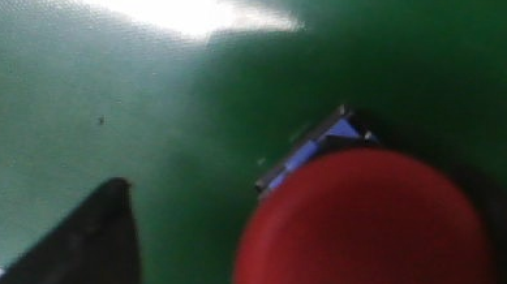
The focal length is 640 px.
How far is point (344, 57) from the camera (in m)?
0.168
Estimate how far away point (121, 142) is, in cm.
16.7
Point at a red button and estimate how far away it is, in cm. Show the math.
Position in the image: (364, 276)
Opposite edges: (236, 261), (490, 261)
Size in the image = 490 - 236 = 254 px
Real size ≈ 3.5 cm
Depth = focal length * real size / size in the image = 640 * 3.5 / 254 = 8.8 cm
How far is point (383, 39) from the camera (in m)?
0.168
